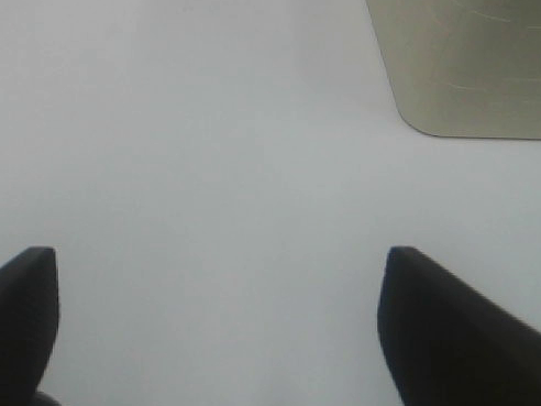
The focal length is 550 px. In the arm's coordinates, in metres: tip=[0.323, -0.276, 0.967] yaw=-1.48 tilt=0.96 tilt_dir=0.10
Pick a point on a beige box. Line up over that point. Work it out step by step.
Beige box: at (462, 32)
Going straight down, the gripper lands: below the image
Error right in the image ~ 0.171 m
Error up in the image ~ 0.235 m
Image right, in the arm's axes = (cos(yaw), sin(yaw)) = (cos(-1.48), sin(-1.48)) = (0.091, -0.996)
Image up, in the arm's axes = (-sin(yaw), cos(yaw)) = (0.996, 0.091)
Move = error right * image right + error up * image up = 0.171 * (0.091, -0.996) + 0.235 * (0.996, 0.091) = (0.250, -0.149) m
New position = tip + move = (0.323, -0.276) + (0.250, -0.149) = (0.573, -0.425) m
Distance to move = sqrt(0.250**2 + (-0.149)**2) = 0.291 m
Lined up to begin with (within 0.02 m)? 0.291 >= 0.02, so no
